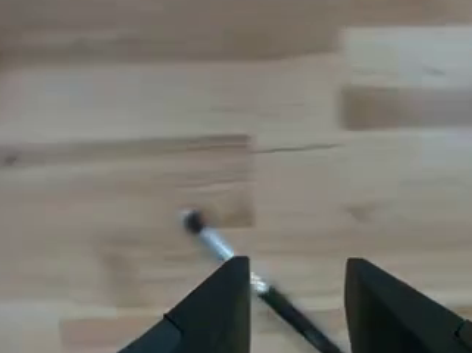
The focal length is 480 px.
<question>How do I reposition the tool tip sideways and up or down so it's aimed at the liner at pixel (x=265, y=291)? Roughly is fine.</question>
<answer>0.01 metres to the left, then 0.07 metres down</answer>
